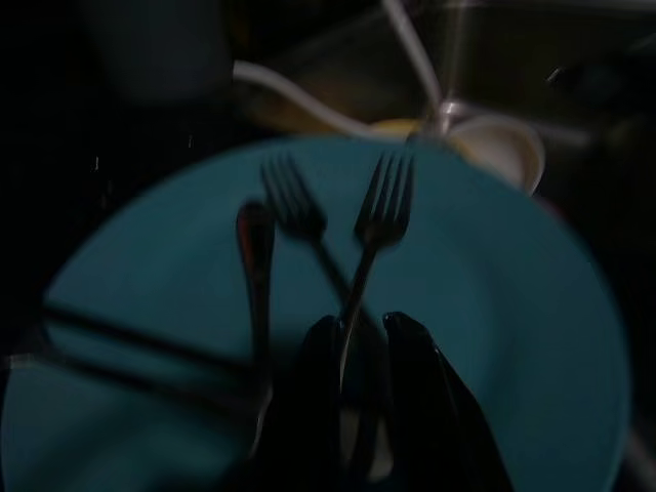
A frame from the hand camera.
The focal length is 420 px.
Input: Tell me the distance between the camera and the spot at pixel (362, 268).
a: 17.8 cm
b: 25.3 cm
Output: a: 17.8 cm
Input: How far into the scene is the spoon at (254, 246), counting from the camera?
a: 11.6 cm
b: 31.9 cm
c: 19.3 cm
Output: c: 19.3 cm
Input: what depth is the spot at pixel (243, 223) at
a: 7.9 cm
b: 20.4 cm
c: 12.7 cm
Output: b: 20.4 cm
Input: Say the depth of the spot at pixel (443, 188).
a: 11.3 cm
b: 3.6 cm
c: 6.4 cm
d: 20.0 cm
Output: d: 20.0 cm
Input: The spot at pixel (155, 416) — depth?
a: 7.5 cm
b: 13.5 cm
Output: b: 13.5 cm
Input: Which of these is closer to the viewer: the spot at pixel (485, 337) or the spot at pixel (191, 260)?
a: the spot at pixel (191, 260)
b: the spot at pixel (485, 337)
Output: b: the spot at pixel (485, 337)
